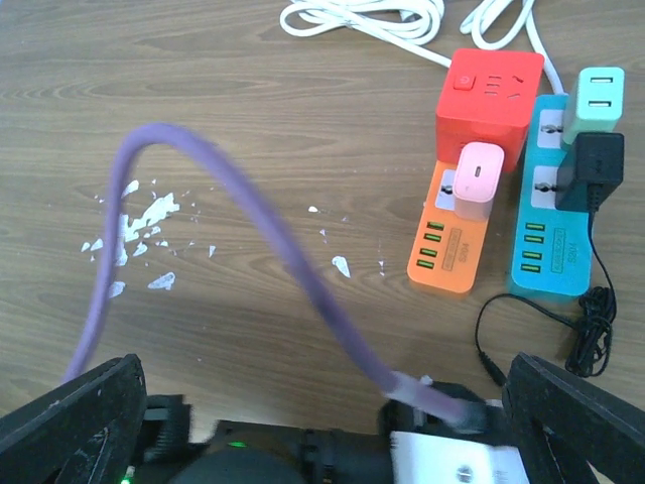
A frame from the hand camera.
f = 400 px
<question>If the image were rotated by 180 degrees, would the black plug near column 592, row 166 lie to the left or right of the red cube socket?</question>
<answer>left</answer>
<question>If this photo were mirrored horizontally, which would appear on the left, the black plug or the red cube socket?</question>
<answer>the black plug</answer>
